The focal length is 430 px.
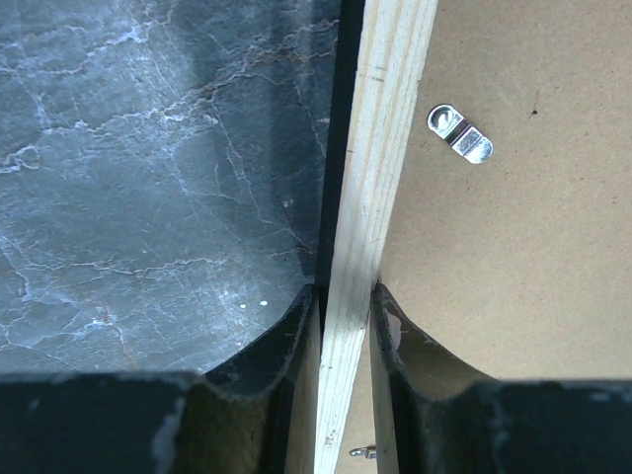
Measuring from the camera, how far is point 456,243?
14.9 cm

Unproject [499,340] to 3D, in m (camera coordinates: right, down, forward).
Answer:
(0.084, 0.047, 0.189)

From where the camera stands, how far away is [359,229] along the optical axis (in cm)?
12.4

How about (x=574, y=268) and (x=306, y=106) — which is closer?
(x=306, y=106)

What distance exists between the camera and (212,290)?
15.1 centimetres

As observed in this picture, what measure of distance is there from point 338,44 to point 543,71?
0.057 m

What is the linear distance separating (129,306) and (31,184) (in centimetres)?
5.1

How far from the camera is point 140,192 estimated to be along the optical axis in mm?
122

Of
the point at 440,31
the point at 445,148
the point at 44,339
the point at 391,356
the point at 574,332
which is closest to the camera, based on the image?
the point at 391,356

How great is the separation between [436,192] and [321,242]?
41 mm

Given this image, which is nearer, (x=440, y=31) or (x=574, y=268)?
(x=440, y=31)

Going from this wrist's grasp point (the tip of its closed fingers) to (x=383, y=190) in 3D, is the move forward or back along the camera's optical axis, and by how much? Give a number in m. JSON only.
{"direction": "back", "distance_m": 0.031}

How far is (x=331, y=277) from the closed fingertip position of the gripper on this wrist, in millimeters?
20

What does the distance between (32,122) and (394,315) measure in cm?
9.9

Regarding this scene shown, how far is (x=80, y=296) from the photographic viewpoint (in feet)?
0.470

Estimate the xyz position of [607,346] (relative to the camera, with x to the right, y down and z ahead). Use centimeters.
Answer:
(15.1, 5.7, 20.7)

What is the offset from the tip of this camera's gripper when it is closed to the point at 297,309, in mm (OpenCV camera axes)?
(-15, 0, -34)

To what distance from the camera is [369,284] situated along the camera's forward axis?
13.6 cm

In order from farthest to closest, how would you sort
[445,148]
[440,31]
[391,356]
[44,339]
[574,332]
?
[574,332], [44,339], [445,148], [440,31], [391,356]

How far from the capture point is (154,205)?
126 mm

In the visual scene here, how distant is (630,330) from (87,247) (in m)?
0.240

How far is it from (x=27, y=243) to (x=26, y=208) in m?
0.012

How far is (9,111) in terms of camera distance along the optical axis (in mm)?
104

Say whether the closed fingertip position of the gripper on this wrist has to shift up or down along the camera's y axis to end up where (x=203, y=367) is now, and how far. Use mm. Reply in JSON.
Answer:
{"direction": "down", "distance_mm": 35}

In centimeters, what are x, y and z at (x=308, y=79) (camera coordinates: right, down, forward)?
(-0.2, -4.0, 10.9)

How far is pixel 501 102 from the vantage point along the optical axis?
116mm

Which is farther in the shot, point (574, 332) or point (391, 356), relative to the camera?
point (574, 332)
